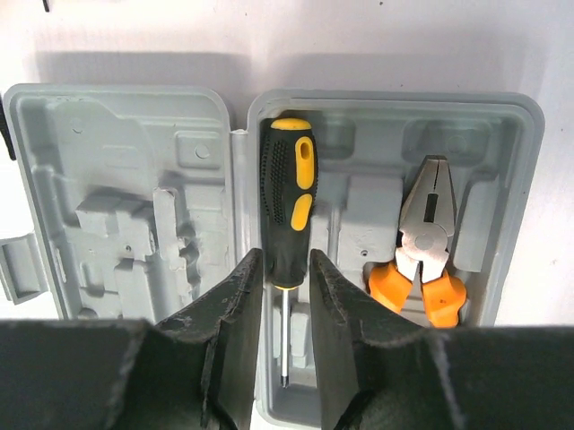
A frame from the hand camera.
<question>Splitting the picture with one vertical line so the orange-handled pliers at (427,212) and the black-and-yellow screwdriver at (288,167) land on different sides, which side gets the orange-handled pliers at (427,212): right or left?</question>
<answer>Right</answer>
<question>In an image editor, if I drag the orange-handled pliers at (427,212) horizontally until it overlaps the gripper, which direction, right or left, do I drag?</question>
<answer>Left</answer>
